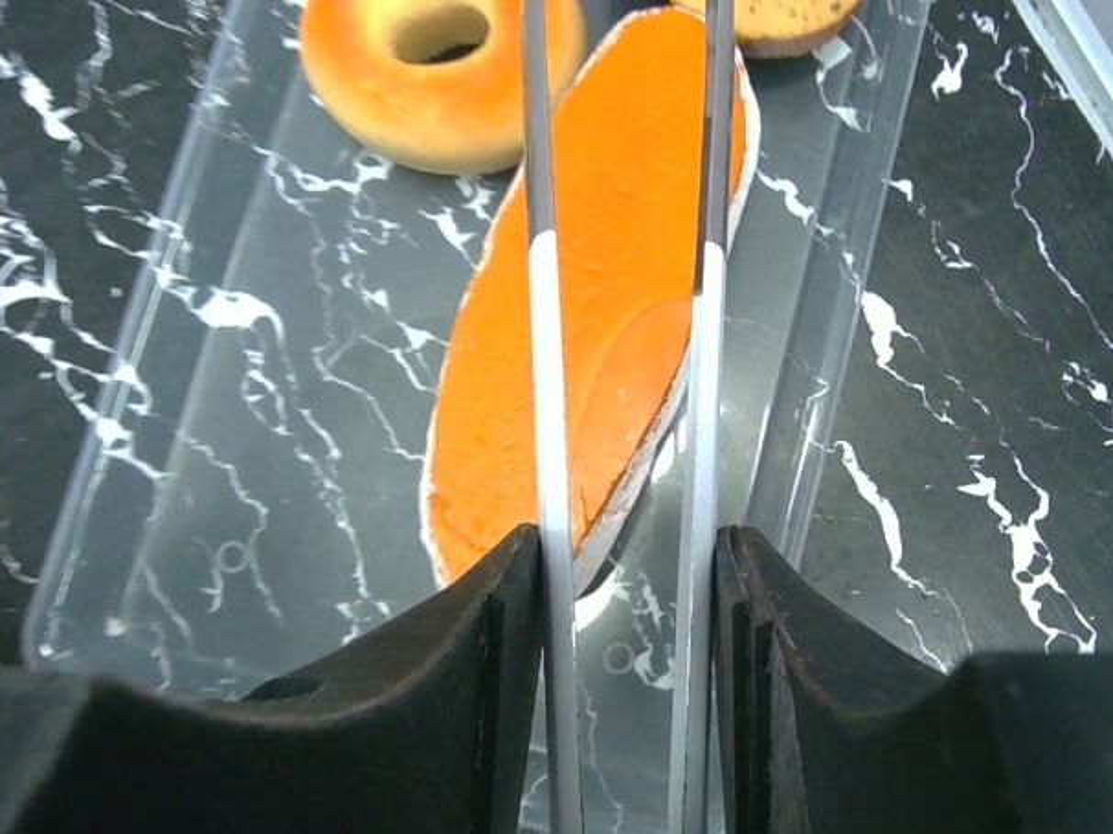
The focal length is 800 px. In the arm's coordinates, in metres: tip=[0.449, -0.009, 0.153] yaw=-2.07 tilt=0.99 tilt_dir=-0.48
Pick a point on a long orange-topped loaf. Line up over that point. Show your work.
Long orange-topped loaf: pixel (629, 111)
Where the gripper would land: (659, 540)
Gap right in the picture: about -0.008 m
Gap up in the picture: about 0.136 m
Picture right, in the arm's axes = (cos(yaw), sin(yaw)) = (cos(-2.07), sin(-2.07)) = (-0.479, -0.878)
Picture up, in the arm's axes = (-sin(yaw), cos(yaw)) = (0.878, -0.479)
Move = gap right * picture right + gap up * picture up = -0.008 * (-0.479, -0.878) + 0.136 * (0.878, -0.479) = (0.123, -0.058) m
New position = tip + move = (0.449, -0.009) + (0.123, -0.058) = (0.572, -0.067) m
Length of the move = sqrt(0.123^2 + (-0.058)^2) = 0.136 m
Lined up before moving (within 0.02 m)? 0.136 >= 0.02, so no
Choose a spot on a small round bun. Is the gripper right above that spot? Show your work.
Small round bun: pixel (430, 105)
Where the gripper would land: (659, 540)
Gap right in the picture: about -0.074 m
Gap up in the picture: about 0.144 m
Picture right, in the arm's axes = (cos(yaw), sin(yaw)) = (cos(-2.07), sin(-2.07)) = (-0.479, -0.878)
Picture up, in the arm's axes = (-sin(yaw), cos(yaw)) = (0.878, -0.479)
Move = gap right * picture right + gap up * picture up = -0.074 * (-0.479, -0.878) + 0.144 * (0.878, -0.479) = (0.162, -0.004) m
New position = tip + move = (0.449, -0.009) + (0.162, -0.004) = (0.611, -0.013) m
Length of the move = sqrt(0.162^2 + (-0.004)^2) = 0.162 m
Lined up (within 0.02 m)? 0.162 >= 0.02, so no
